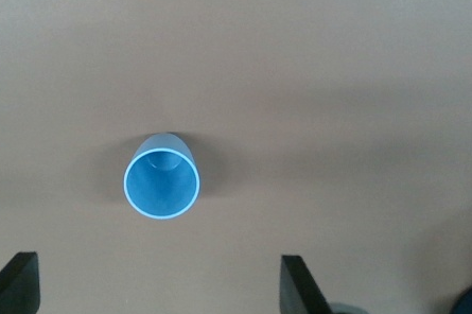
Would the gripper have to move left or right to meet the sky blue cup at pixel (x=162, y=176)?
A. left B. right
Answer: A
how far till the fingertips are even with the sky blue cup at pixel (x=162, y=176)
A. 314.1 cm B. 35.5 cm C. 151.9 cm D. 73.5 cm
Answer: B
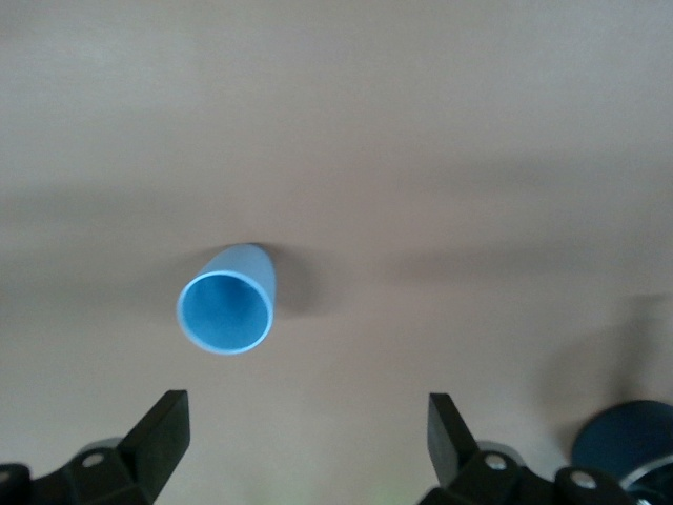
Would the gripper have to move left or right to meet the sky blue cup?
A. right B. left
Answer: B
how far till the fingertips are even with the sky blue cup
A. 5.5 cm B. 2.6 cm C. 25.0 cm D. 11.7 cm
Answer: C
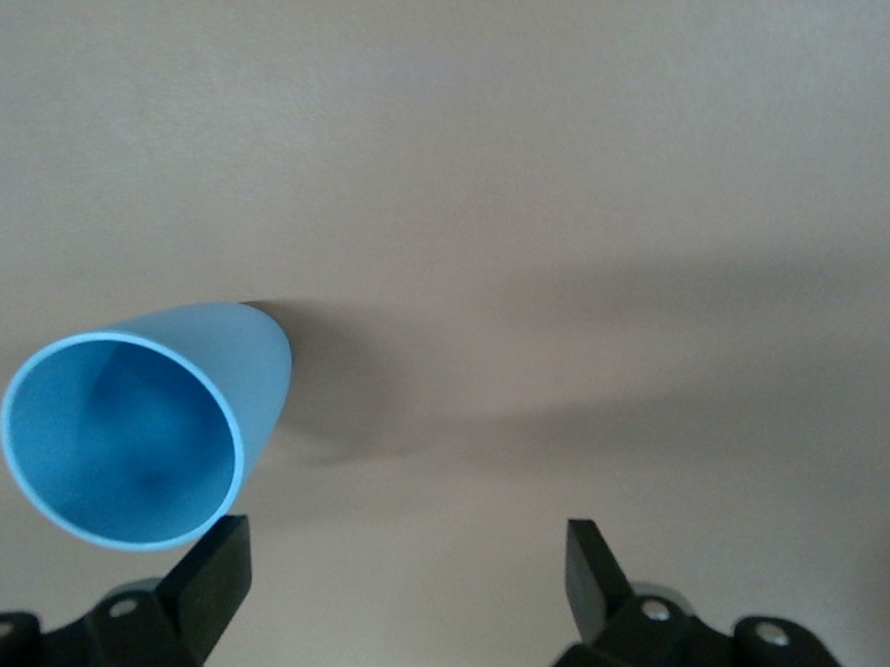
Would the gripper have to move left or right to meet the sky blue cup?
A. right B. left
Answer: B
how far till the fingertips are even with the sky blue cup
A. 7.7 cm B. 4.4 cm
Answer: A
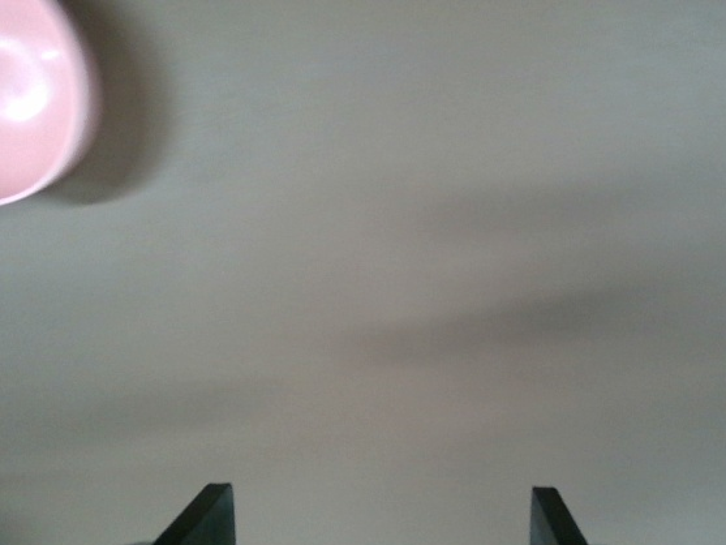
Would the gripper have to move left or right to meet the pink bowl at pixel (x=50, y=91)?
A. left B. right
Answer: A
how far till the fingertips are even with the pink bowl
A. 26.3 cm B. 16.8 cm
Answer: B
